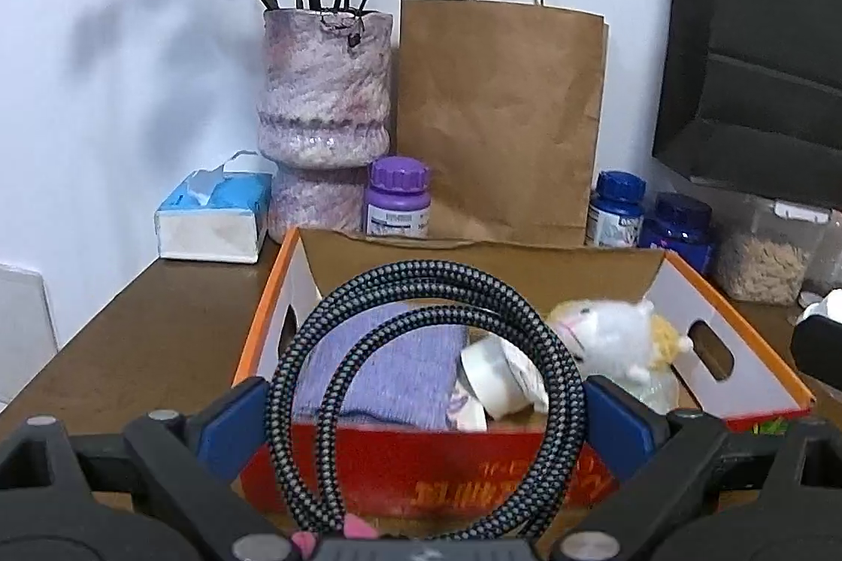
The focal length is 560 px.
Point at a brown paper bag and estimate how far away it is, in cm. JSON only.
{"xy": [500, 86], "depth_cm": 52.1}
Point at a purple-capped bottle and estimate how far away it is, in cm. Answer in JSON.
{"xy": [395, 195], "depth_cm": 51.8}
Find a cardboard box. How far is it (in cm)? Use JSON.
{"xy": [404, 473], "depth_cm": 25.2}
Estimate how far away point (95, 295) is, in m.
0.75
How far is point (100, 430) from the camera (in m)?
0.30
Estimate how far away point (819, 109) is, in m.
0.46
